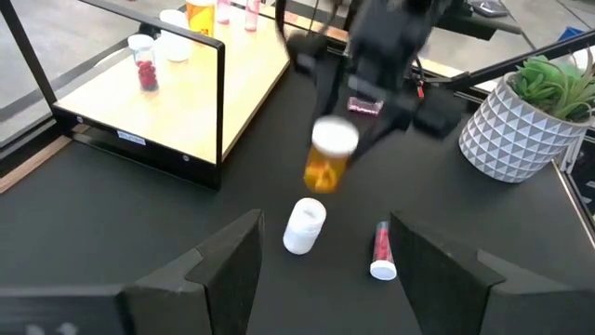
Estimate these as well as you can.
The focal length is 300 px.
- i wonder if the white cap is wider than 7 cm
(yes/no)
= no
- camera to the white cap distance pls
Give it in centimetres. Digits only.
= 29.2
